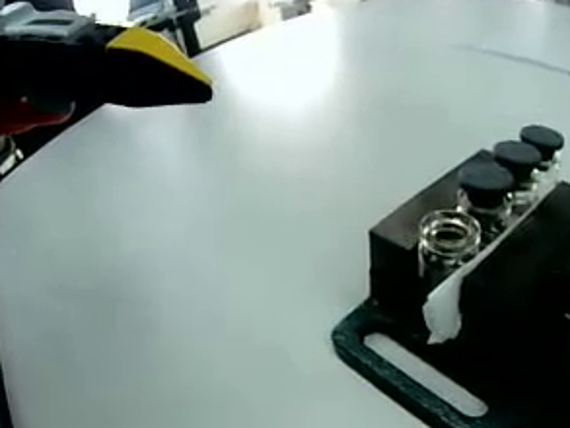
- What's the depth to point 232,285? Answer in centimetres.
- 21.1 cm
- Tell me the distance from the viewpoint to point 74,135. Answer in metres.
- 0.580 m
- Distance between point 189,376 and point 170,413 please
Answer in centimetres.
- 1.9 cm
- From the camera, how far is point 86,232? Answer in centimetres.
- 30.9 cm
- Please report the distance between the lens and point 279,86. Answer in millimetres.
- 452 mm
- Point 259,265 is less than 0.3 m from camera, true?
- yes
